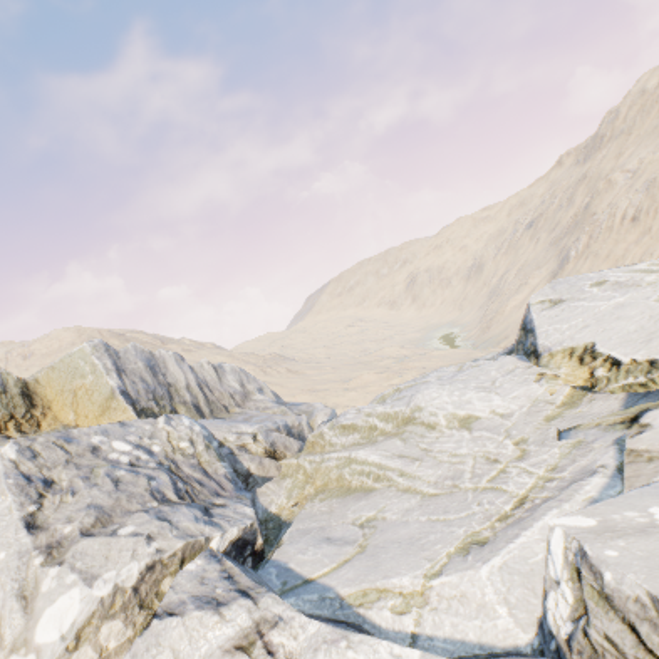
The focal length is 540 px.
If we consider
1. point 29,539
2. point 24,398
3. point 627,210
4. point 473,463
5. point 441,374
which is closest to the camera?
point 29,539

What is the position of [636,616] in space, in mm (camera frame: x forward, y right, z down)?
(4480, 2492, 2375)

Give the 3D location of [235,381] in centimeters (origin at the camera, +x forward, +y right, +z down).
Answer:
(2811, -510, 291)

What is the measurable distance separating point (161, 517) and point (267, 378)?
55.3 metres

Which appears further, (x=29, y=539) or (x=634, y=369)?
(x=634, y=369)

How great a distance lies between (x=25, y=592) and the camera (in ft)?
23.1

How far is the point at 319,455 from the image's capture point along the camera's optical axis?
50.5 feet

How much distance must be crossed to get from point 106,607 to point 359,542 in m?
4.59

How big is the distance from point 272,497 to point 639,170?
87.3 metres

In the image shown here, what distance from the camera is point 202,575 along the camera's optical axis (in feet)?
22.1

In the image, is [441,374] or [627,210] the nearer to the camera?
[441,374]

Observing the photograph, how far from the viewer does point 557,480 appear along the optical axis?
8.94 meters

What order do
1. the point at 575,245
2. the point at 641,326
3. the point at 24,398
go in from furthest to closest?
the point at 575,245 > the point at 24,398 > the point at 641,326

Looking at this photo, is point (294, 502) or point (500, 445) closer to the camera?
point (500, 445)

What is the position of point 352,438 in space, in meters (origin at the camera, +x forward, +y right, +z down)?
(15.08, 0.60, 3.16)

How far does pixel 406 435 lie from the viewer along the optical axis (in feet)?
42.5

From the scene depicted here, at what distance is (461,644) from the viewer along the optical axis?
6945 mm

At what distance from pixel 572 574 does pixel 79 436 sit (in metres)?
10.4

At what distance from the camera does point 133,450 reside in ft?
40.9

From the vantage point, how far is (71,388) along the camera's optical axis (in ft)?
62.1

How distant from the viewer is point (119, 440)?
1267 cm

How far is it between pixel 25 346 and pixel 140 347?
6034 centimetres

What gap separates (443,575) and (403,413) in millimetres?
6466
